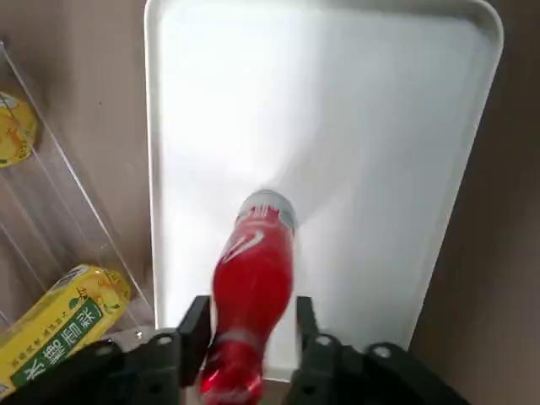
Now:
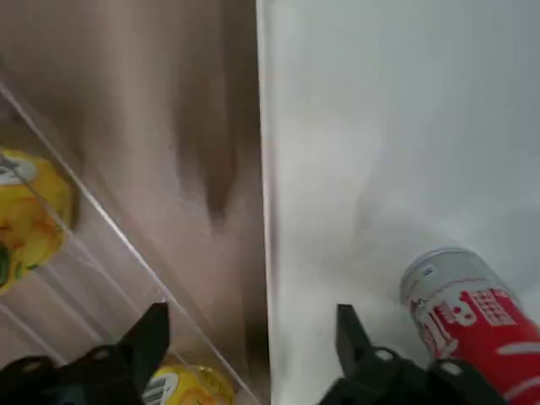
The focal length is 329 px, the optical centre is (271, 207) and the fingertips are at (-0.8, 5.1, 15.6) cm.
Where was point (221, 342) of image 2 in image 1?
[126, 251]
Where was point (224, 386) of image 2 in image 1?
[123, 283]
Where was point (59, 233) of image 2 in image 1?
[24, 146]
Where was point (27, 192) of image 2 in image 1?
[7, 113]
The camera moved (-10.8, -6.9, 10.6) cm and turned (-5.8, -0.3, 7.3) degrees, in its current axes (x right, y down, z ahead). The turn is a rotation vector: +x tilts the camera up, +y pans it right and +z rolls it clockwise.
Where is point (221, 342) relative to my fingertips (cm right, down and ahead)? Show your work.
Match in image 1: (126, 251)
Lens distortion: small
With the camera's turn undone = (126, 251) rotated by (5.8, 0.3, -7.3) degrees = (134, 235)
Disparity in y = 235 − 342 = -107 px
Pixels from centre = 235 − 207 = 28 px
Depth = (focal length × move down − pixels from centre × move ahead) / disparity = (329 × (-6.9) − 28 × 10.6) / (-107) = (-2270.1 − 296.8) / (-107) = -2566.9 / (-107) = 24.0 cm
Right of the camera = (x − centre x) × depth / focal length = (221 − 271) × 24.0 / 329 = -3.6 cm
Down from the camera = (y − centre y) × depth / focal length = (342 − 207) × 24.0 / 329 = 9.8 cm
From the fingertips = (right, down, depth) − fingertips = (-3.6, 9.8, 24.0) − (-0.8, 5.1, 15.6) = (-2.8, 4.7, 8.4) cm
Would the fingertips close on that exact spot? no
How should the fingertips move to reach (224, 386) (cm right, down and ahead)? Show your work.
Match in image 1: (123, 283)
Lens distortion: small
With the camera's turn undone = (123, 283) rotated by (5.8, 0.3, -7.3) degrees = (137, 266)
Disparity in y = 266 − 386 = -120 px
Pixels from centre = 266 − 207 = 59 px
Depth = (focal length × move down − pixels from centre × move ahead) / disparity = (329 × (-6.9) − 59 × 10.6) / (-120) = (-2270.1 − 625.4) / (-120) = -2895.5 / (-120) = 24.1 cm
Right of the camera = (x − centre x) × depth / focal length = (224 − 271) × 24.1 / 329 = -3.4 cm
Down from the camera = (y − centre y) × depth / focal length = (386 − 207) × 24.1 / 329 = 13.1 cm
From the fingertips = (right, down, depth) − fingertips = (-3.4, 13.1, 24.1) − (-0.8, 5.1, 15.6) = (-2.6, 8.0, 8.5) cm
Would the fingertips close on that exact spot? no
